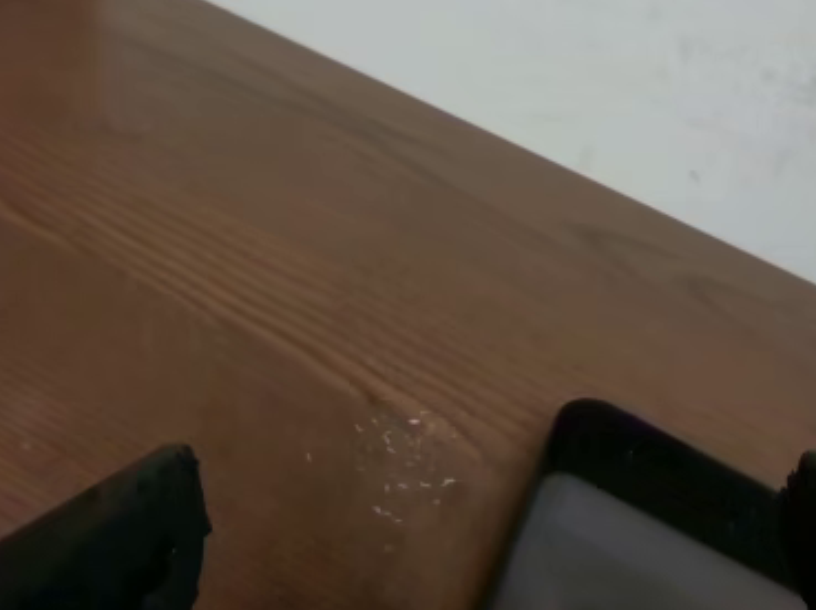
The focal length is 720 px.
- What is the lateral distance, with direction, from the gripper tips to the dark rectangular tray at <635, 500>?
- Close to 6.4 centimeters to the right.
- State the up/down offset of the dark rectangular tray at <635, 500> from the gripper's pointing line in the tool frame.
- Offset is 18.1 centimeters down.
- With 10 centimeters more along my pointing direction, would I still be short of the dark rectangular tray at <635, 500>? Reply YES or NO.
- YES
